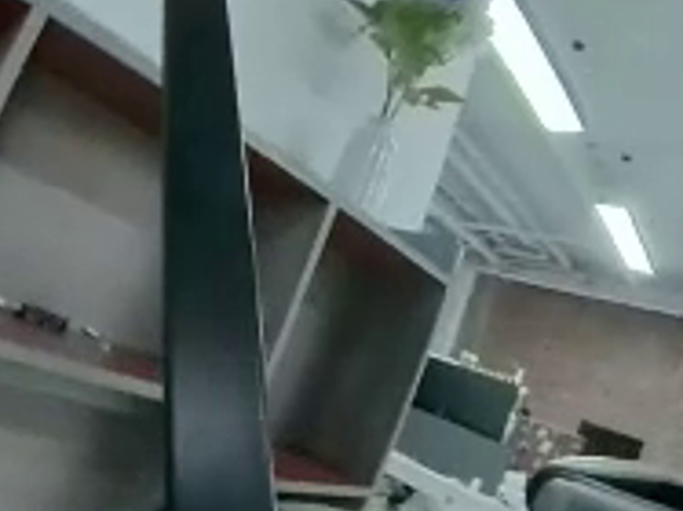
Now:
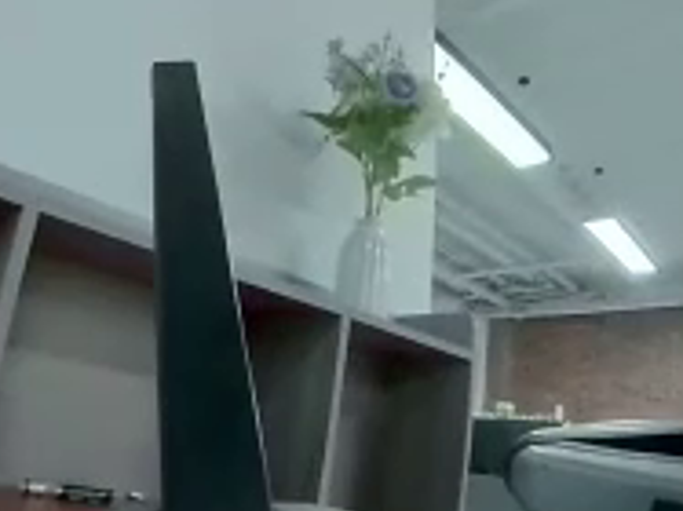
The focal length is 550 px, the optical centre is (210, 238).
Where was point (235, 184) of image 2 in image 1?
[258, 51]
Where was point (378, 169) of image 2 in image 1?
[404, 70]
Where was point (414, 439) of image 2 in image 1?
[373, 347]
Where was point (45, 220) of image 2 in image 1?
[51, 26]
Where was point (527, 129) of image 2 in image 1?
[567, 94]
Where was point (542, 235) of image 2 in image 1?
[551, 204]
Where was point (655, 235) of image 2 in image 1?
[660, 238]
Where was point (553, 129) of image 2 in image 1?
[592, 103]
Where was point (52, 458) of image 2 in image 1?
[15, 274]
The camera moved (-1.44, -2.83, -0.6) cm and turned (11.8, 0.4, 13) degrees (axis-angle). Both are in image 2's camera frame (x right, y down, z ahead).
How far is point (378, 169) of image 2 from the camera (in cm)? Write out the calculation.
Same point in image 1: (404, 70)
Lens distortion: too large to triangulate
Depth ≈ 62.6 cm
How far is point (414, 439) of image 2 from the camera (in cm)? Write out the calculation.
Same point in image 1: (373, 347)
Lens distortion: too large to triangulate
Depth ≈ 68.2 cm
